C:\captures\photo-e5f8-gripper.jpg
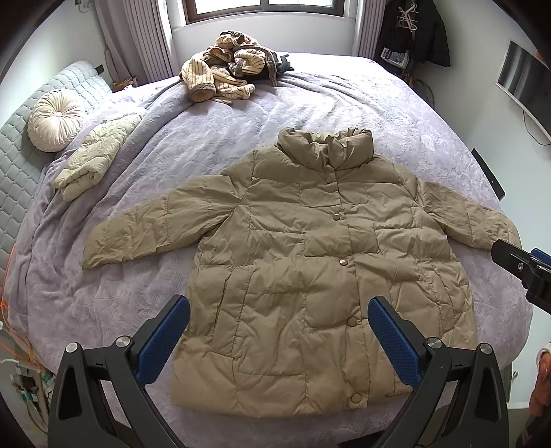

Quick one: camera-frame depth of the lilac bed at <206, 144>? The camera is 0.575 m from the lilac bed at <206, 144>.
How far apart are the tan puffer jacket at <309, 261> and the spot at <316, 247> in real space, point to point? About 0.033 m.
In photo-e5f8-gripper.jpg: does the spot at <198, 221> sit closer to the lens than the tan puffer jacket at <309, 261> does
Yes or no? no
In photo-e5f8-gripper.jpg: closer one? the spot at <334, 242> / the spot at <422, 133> The spot at <334, 242> is in front.
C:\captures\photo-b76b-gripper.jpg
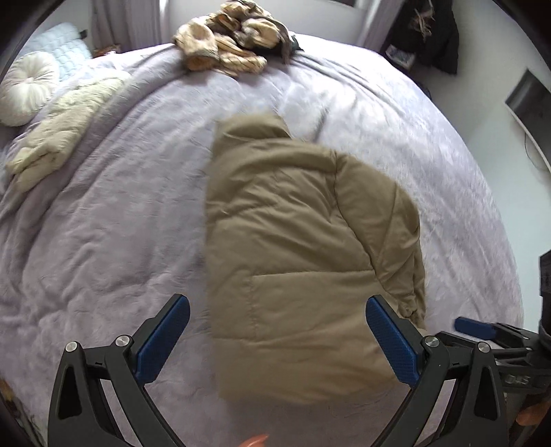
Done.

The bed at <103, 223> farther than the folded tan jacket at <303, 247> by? The gap is 0.094 m.
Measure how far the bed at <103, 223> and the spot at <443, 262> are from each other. My estimate is 0.678 m.
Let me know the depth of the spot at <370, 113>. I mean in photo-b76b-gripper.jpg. I'd estimate 0.535 m.
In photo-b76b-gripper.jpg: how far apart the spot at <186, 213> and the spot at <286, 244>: Roughly 0.204 m.
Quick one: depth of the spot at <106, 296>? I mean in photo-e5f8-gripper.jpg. Somewhere near 0.358 m.
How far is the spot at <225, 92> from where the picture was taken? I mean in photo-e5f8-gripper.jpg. The spot at <225, 92> sits about 0.704 m away.
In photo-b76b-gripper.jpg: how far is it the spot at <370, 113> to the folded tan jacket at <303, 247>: I get 0.577 m.
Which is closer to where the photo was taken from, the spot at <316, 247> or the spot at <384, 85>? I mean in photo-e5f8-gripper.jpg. The nearer one is the spot at <316, 247>.
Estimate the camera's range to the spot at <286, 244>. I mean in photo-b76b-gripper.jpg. 0.200 m or so.
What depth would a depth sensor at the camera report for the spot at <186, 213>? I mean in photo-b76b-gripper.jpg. Roughly 0.324 m from the viewpoint.
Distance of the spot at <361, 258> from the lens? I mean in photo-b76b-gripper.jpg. I'd estimate 0.207 m.
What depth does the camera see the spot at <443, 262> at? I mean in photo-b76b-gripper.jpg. Somewhere near 0.351 m.
